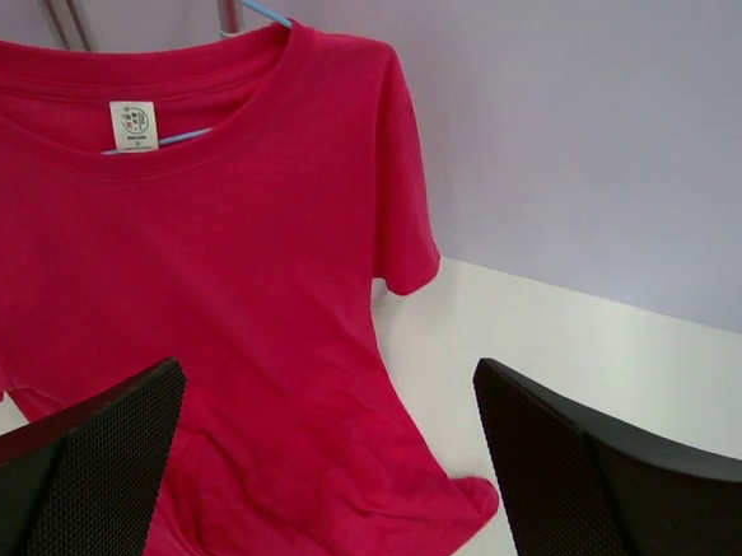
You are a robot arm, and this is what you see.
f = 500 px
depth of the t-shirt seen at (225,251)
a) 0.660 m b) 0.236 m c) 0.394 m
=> c) 0.394 m
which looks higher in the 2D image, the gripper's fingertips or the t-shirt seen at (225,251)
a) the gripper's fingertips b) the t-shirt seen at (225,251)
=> b) the t-shirt seen at (225,251)
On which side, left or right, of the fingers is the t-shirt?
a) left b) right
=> a) left
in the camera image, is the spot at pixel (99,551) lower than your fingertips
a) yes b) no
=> a) yes
